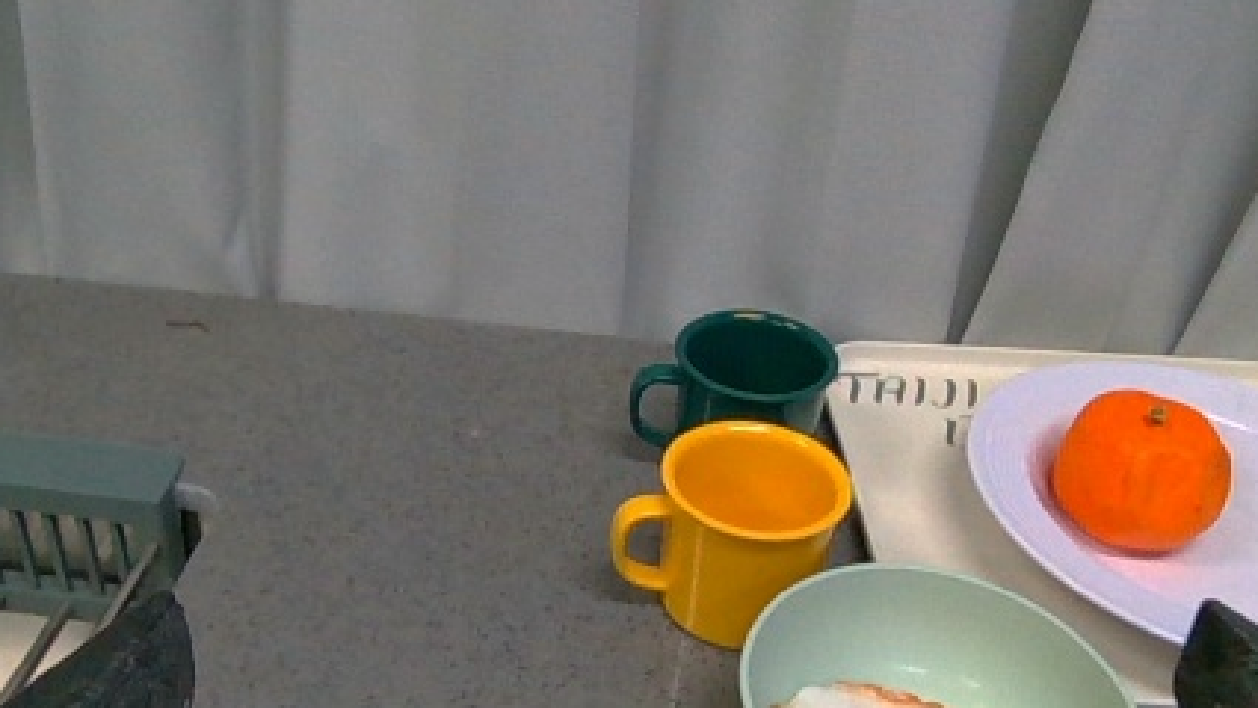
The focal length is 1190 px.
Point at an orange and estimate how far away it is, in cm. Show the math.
Location: (1144, 469)
Edge pixels: (1119, 545), (1168, 397)
Size in pixels = sqrt((1168 - 1119)^2 + (545 - 397)^2) = 156 px
Real size ≈ 7.2 cm
Depth = focal length * real size / size in pixels = 1190 * 7.2 / 156 = 54.9 cm
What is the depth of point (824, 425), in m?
0.643
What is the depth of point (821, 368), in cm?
56.4
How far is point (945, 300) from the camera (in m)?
0.672
